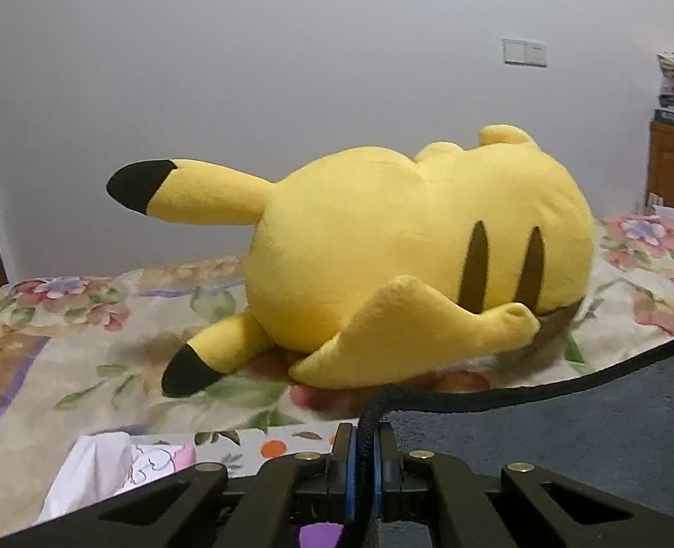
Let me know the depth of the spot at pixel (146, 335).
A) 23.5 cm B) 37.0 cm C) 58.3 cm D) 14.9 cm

C

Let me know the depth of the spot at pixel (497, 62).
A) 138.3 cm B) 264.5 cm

A

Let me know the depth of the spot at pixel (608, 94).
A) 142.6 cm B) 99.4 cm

A

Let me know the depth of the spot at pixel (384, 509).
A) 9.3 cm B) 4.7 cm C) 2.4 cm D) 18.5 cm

A

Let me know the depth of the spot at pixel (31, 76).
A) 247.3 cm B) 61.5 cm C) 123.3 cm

C

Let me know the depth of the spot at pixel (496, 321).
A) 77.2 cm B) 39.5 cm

B

